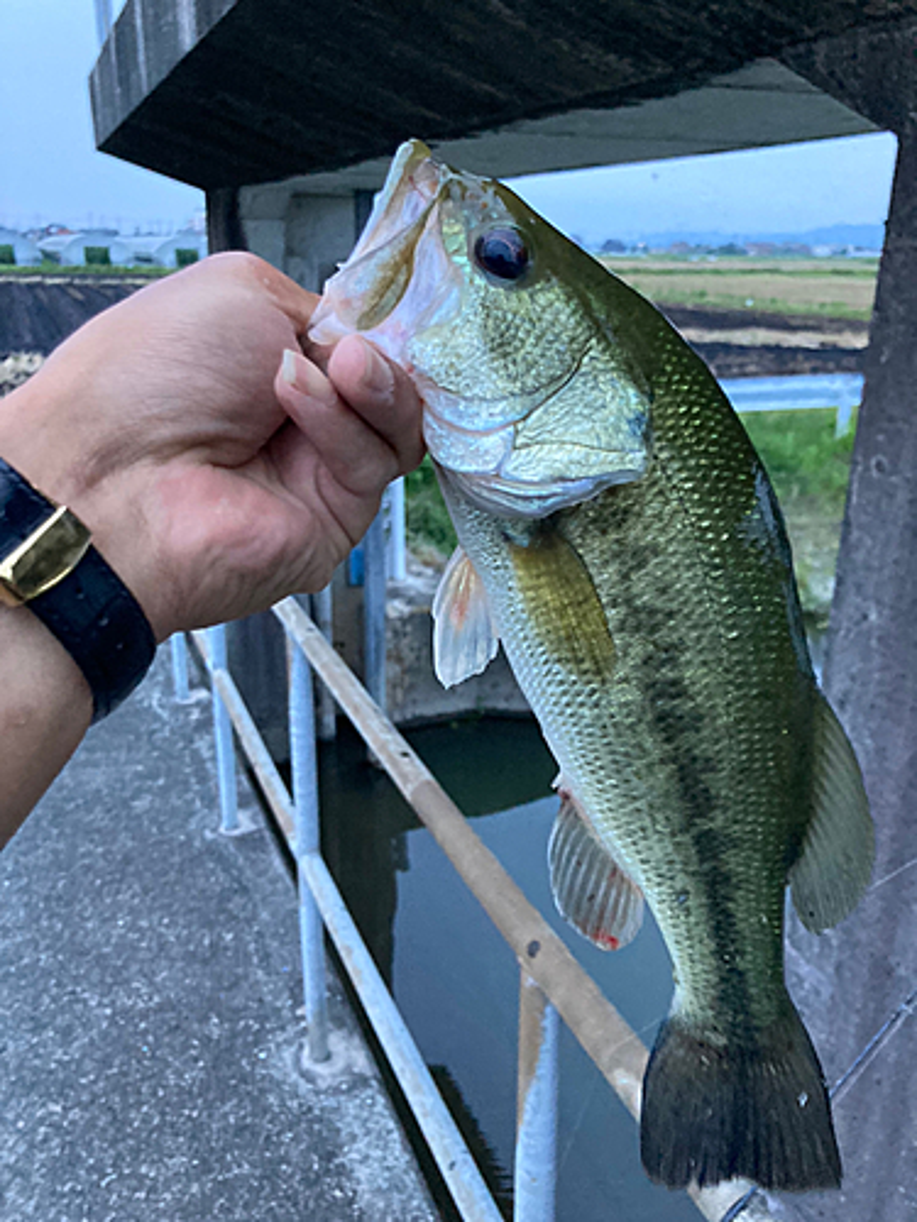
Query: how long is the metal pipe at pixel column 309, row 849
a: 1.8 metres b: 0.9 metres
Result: b
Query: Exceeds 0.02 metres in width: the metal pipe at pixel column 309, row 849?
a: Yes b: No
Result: a
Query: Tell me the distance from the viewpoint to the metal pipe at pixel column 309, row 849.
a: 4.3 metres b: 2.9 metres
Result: b
